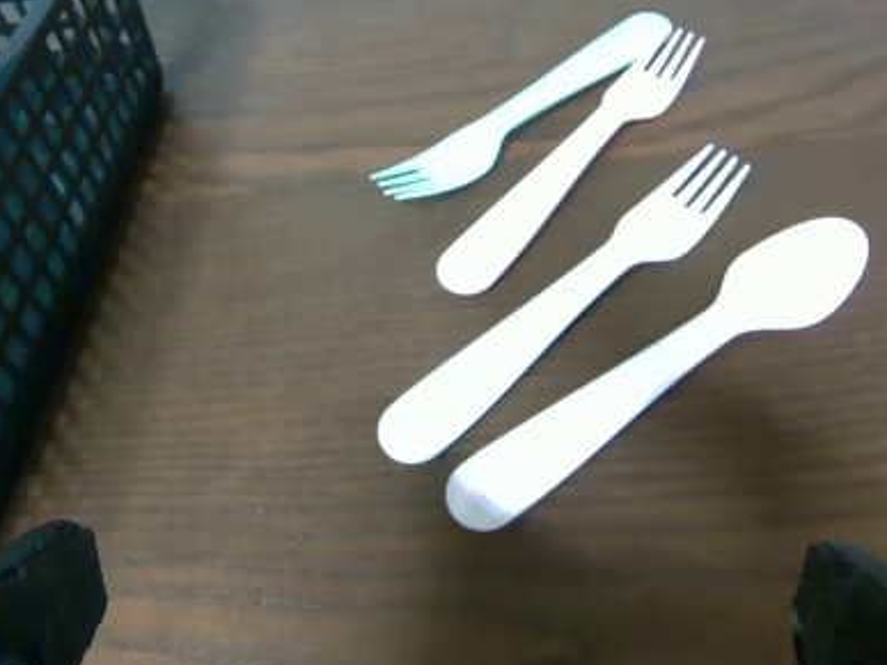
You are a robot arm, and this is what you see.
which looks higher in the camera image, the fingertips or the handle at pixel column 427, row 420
the handle at pixel column 427, row 420
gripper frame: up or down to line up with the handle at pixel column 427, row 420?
down
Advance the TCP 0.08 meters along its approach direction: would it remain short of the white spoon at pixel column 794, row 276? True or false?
true
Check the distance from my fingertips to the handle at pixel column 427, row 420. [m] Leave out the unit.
0.136
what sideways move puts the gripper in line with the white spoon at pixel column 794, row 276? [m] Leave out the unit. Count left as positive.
-0.116
